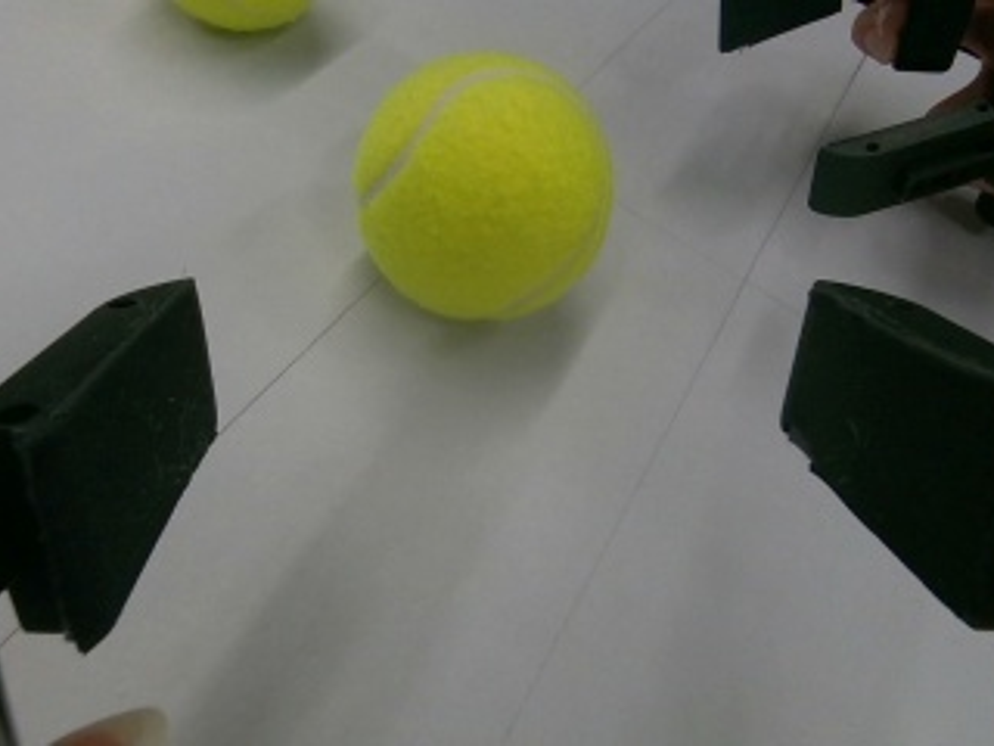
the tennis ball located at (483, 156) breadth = 6.1 centimetres
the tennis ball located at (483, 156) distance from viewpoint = 14.5 centimetres
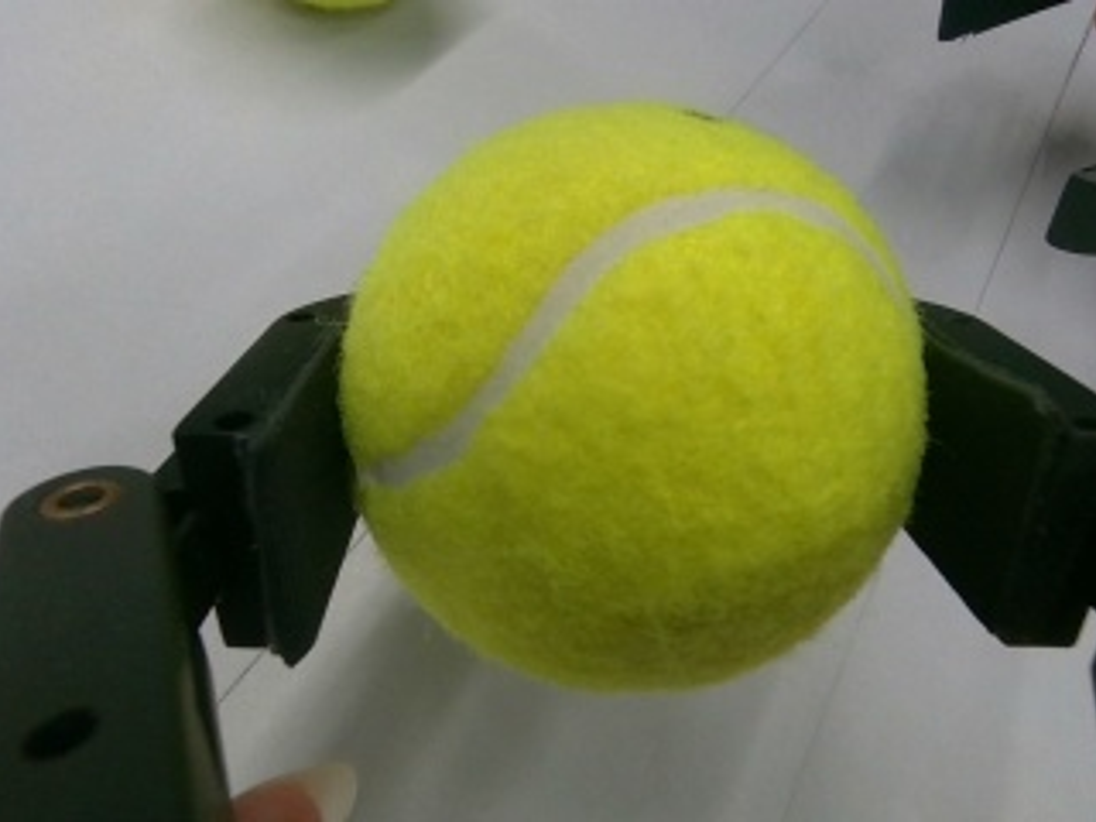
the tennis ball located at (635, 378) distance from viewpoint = 6.6 centimetres
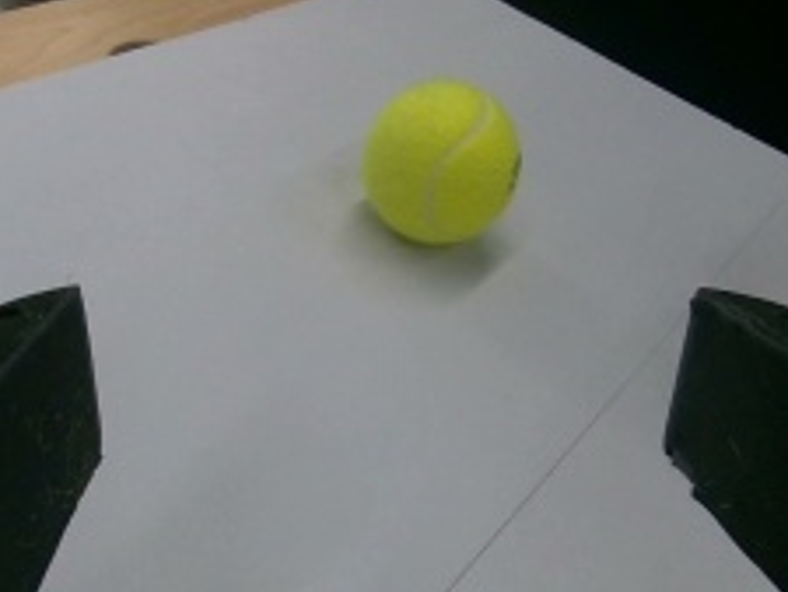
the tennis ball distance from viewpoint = 29.4 centimetres
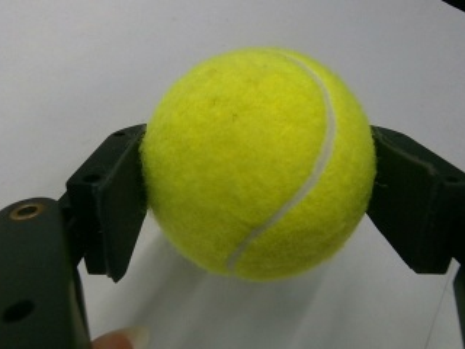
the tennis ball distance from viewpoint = 7.5 centimetres
